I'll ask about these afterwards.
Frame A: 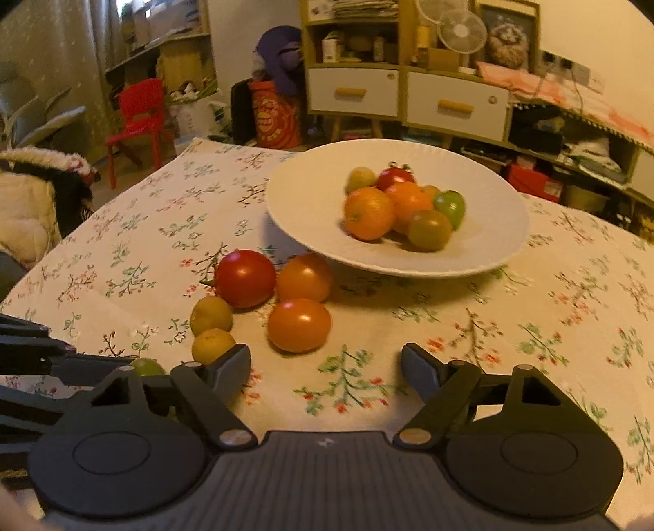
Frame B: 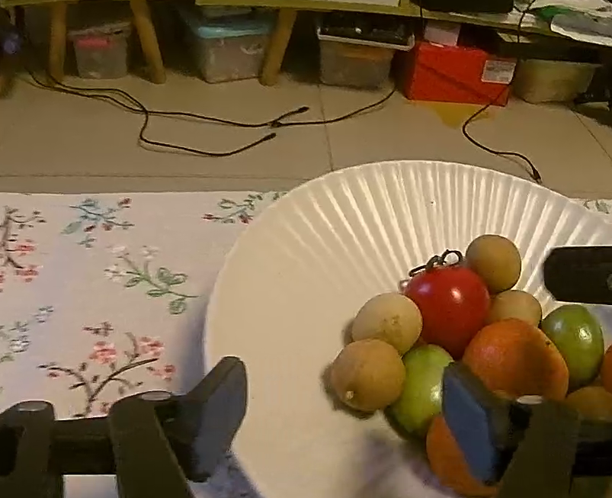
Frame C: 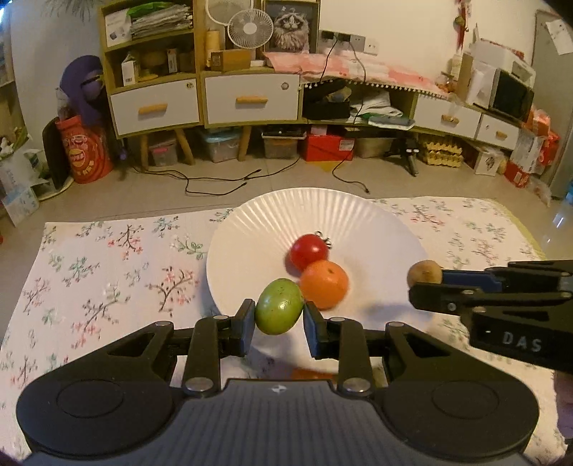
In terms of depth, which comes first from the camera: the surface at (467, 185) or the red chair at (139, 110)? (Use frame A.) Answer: The surface at (467, 185).
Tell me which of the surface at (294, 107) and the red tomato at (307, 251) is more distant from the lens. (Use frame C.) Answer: The surface at (294, 107).
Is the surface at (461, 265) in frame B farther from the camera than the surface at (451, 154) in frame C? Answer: Nope.
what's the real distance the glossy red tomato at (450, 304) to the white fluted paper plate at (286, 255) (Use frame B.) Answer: About 6.6 centimeters.
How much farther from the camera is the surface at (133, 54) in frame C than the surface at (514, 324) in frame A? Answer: 56.9 centimeters.
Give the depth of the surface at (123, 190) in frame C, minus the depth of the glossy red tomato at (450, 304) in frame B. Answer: 74.5 centimeters.
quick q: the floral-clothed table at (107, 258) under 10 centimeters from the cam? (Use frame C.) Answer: Nope.
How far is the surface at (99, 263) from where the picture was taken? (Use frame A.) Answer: About 24.4 centimeters.
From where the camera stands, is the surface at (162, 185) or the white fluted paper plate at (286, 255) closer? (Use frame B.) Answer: The white fluted paper plate at (286, 255).
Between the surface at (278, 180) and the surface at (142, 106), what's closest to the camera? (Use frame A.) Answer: The surface at (278, 180).
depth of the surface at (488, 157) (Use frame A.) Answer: About 90.3 centimeters.
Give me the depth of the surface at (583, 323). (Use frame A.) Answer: About 15.5 centimeters.
